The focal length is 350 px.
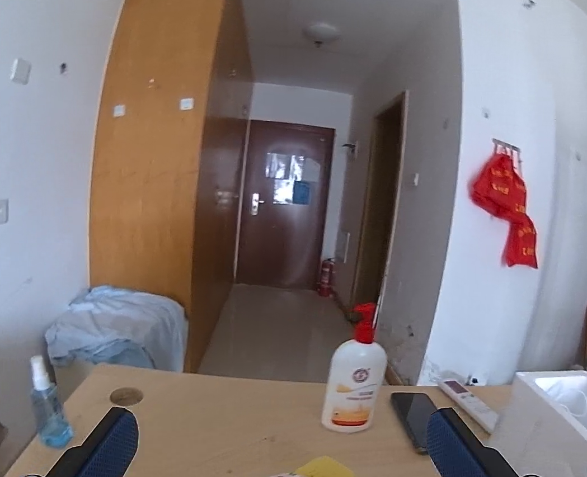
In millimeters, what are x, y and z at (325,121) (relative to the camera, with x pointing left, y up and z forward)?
(-396, 1477, 4114)

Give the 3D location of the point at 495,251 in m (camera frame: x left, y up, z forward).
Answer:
(-1.099, -0.020, 1.655)

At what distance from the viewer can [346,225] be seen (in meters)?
3.777

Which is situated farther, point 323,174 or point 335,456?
point 323,174

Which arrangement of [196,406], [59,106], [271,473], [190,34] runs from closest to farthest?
1. [271,473]
2. [196,406]
3. [59,106]
4. [190,34]

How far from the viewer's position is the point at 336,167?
4.177m

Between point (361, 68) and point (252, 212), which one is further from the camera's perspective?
point (252, 212)

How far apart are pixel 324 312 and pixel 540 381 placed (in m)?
3.204

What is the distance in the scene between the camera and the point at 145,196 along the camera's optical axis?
1.602 meters

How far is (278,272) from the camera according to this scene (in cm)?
425.5

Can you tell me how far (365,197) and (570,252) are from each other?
6.108 ft

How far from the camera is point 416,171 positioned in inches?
83.67

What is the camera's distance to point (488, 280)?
1.670 m

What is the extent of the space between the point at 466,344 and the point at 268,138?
323.4 cm

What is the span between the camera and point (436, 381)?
68.00 inches

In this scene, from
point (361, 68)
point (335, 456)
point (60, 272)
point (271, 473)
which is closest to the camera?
point (271, 473)

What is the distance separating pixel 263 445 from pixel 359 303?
2824 millimetres

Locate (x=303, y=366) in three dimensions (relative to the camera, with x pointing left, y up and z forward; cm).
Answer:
(-7.3, -86.9, 223.3)

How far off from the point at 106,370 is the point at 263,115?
3.931 meters

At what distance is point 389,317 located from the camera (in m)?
2.284

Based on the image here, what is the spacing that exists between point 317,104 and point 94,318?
142.82 inches

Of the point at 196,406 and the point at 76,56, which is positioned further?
the point at 76,56

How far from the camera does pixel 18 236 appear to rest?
3.293 feet
